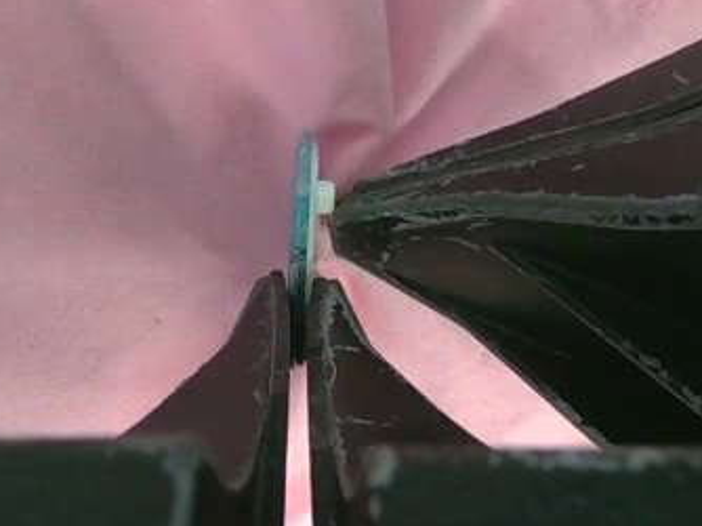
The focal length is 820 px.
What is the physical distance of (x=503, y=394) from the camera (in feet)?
0.67

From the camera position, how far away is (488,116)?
183 millimetres

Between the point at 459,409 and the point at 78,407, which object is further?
the point at 459,409

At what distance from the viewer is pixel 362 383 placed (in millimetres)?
97

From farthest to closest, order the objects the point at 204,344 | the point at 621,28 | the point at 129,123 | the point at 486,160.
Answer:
1. the point at 621,28
2. the point at 204,344
3. the point at 129,123
4. the point at 486,160

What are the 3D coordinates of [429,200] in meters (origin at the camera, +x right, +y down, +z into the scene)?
(0.012, -0.010, 0.127)

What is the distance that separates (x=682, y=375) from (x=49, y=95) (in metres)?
0.11

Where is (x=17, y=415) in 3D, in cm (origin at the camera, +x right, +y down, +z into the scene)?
(-6.4, 2.9, 15.6)

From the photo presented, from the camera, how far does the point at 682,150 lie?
3.71 inches

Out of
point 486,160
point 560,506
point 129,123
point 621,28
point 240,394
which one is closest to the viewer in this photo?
point 560,506

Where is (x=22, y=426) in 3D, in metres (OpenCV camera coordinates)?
(-0.063, 0.031, 0.157)

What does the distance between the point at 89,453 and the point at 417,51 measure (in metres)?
0.15

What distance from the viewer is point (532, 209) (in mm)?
109

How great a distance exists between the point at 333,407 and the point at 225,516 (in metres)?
0.05

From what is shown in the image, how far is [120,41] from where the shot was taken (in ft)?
0.47

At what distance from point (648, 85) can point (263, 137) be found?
77 mm

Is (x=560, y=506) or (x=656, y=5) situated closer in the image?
(x=560, y=506)

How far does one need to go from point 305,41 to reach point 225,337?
0.204 feet

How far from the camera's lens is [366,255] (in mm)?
146

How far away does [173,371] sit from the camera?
0.550 ft

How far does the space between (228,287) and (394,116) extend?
49 millimetres

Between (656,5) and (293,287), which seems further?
(656,5)

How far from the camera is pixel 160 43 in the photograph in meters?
0.15
